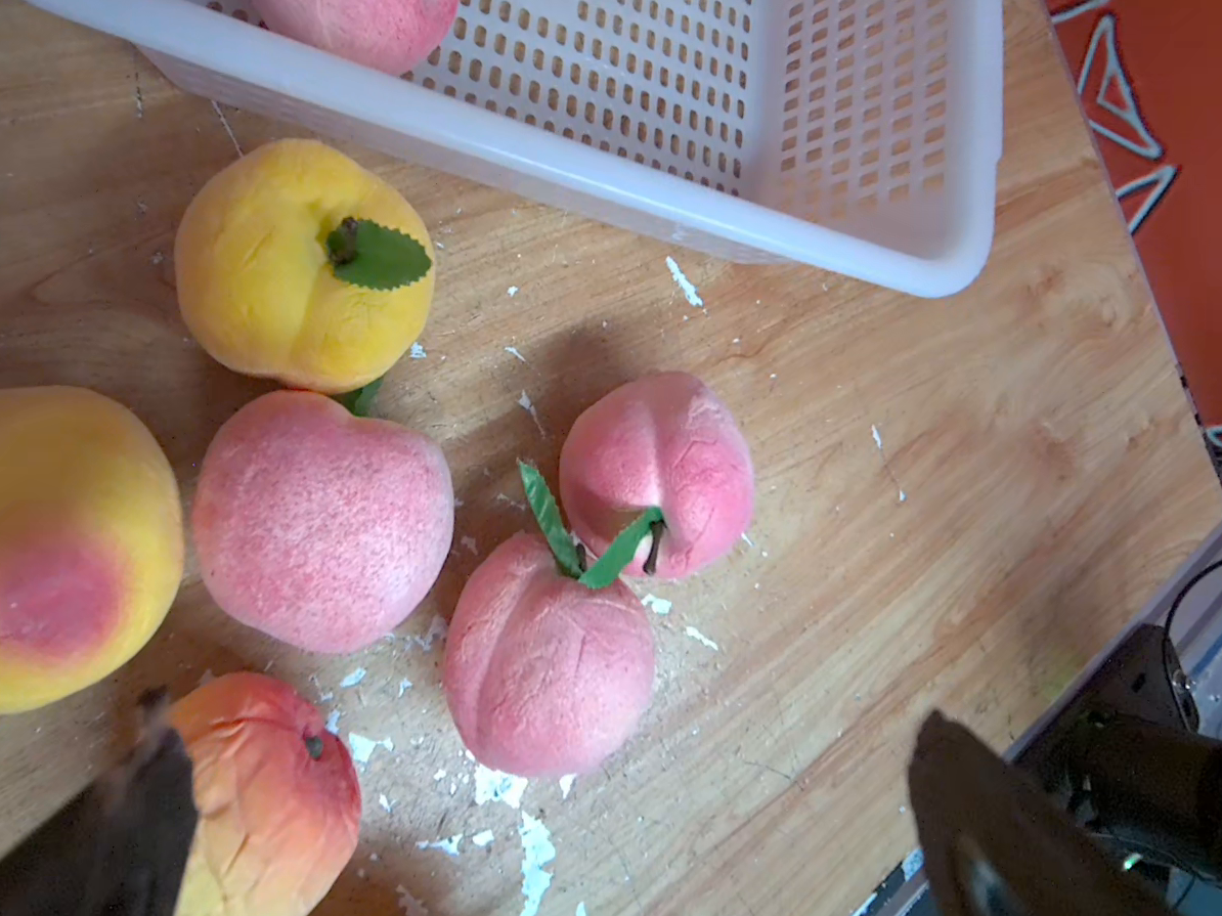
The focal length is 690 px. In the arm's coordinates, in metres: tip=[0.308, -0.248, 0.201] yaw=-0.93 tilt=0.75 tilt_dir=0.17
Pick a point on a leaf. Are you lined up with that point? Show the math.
Leaf: at (542, 502)
Spot straight below the gripper: (370, 626)
Gap right in the image ≈ 0.060 m
Gap up in the image ≈ 0.035 m
Image right, in the arm's axes = (cos(yaw), sin(yaw)) = (cos(-0.93), sin(-0.93)) = (0.598, -0.802)
Image up, in the arm's axes = (-sin(yaw), cos(yaw)) = (0.802, 0.598)
Move = gap right × image right + gap up × image up = 0.060 × (0.598, -0.802) + 0.035 × (0.802, 0.598) = (0.064, -0.027) m
Target = tip + move = (0.308, -0.248) + (0.064, -0.027) = (0.372, -0.275) m
Length of the move = √(0.064² + (-0.027)²) = 0.069 m
Lined up (within 0.02 m)? 0.069 ≥ 0.02, so no
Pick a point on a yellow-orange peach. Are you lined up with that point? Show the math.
Yellow-orange peach: at (17, 506)
Spot straight below the gripper: (370, 626)
Gap right in the image ≈ -0.088 m
Gap up in the image ≈ 0.033 m
Image right, in the arm's axes = (cos(yaw), sin(yaw)) = (cos(-0.93), sin(-0.93)) = (0.598, -0.802)
Image up, in the arm's axes = (-sin(yaw), cos(yaw)) = (0.802, 0.598)
Move = gap right × image right + gap up × image up = -0.088 × (0.598, -0.802) + 0.033 × (0.802, 0.598) = (-0.026, 0.090) m
Target = tip + move = (0.308, -0.248) + (-0.026, 0.090) = (0.282, -0.158) m
Length of the move = √((-0.026)² + 0.090²) = 0.094 m
Lined up (within 0.02 m)? 0.094 ≥ 0.02, so no
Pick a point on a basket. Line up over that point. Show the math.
Basket: at (760, 108)
Spot straight below the gripper: (370, 626)
Gap right in the image ≈ 0.201 m
Gap up in the image ≈ 0.227 m
Image right, in the arm's axes = (cos(yaw), sin(yaw)) = (cos(-0.93), sin(-0.93)) = (0.598, -0.802)
Image up, in the arm's axes = (-sin(yaw), cos(yaw)) = (0.802, 0.598)
Move = gap right × image right + gap up × image up = 0.201 × (0.598, -0.802) + 0.227 × (0.802, 0.598) = (0.302, -0.025) m
Target = tip + move = (0.308, -0.248) + (0.302, -0.025) = (0.610, -0.273) m
Length of the move = √(0.302² + (-0.025)²) = 0.303 m
Lined up before moving (within 0.02 m)? 0.303 ≥ 0.02, so no
